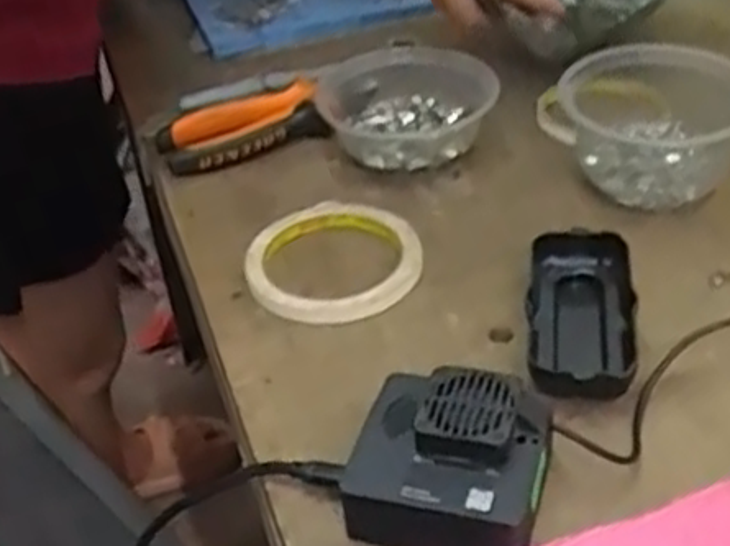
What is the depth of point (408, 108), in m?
0.657
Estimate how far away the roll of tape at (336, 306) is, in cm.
58.1
